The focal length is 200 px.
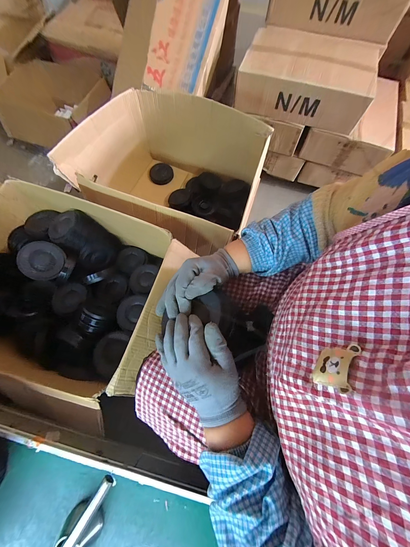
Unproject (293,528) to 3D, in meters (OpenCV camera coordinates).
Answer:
(0.086, 0.247, 0.199)

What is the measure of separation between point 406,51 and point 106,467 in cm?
275.2

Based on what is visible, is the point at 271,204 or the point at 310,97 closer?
the point at 310,97

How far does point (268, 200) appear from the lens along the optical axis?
64.77 inches

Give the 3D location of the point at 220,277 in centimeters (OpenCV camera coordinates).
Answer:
(2.5, 0.7, 33.3)

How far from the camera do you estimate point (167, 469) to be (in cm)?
48.3

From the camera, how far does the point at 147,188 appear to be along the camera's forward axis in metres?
1.100

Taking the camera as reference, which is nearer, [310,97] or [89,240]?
[89,240]

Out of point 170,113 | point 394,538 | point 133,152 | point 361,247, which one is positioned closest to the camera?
point 394,538

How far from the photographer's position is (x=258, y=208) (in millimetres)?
1721

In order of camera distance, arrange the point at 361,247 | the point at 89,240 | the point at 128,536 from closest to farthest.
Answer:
the point at 361,247
the point at 128,536
the point at 89,240

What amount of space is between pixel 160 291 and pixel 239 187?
73.9 centimetres

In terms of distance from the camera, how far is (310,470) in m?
0.191

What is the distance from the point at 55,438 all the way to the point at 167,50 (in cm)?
140.4

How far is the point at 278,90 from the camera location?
3.559ft

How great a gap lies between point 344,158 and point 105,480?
5.566ft

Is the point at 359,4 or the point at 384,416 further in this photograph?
the point at 359,4

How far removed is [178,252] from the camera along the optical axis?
59.0cm

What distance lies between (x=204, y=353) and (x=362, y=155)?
154.2 cm

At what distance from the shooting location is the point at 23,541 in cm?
34.7

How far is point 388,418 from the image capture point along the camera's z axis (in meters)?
0.138

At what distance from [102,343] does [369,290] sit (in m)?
0.633

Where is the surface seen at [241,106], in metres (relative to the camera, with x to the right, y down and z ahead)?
(0.216, -0.984, 1.210)
